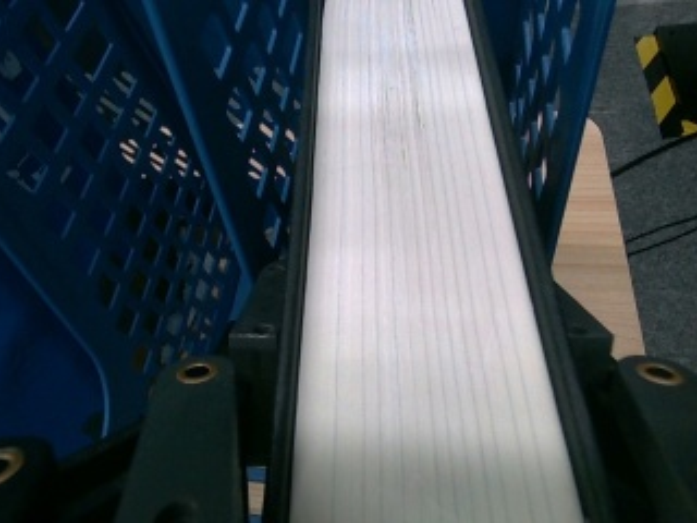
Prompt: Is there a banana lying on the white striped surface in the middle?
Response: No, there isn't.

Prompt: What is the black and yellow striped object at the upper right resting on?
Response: It is resting on the grey floor.

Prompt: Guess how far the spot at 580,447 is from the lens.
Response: Roughly 6.1 centimeters.

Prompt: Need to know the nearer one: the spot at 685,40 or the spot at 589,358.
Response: The spot at 589,358.

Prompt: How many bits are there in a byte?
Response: Eight

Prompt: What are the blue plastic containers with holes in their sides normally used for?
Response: Carrying or storing things

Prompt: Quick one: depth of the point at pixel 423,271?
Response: Roughly 7.6 centimeters.

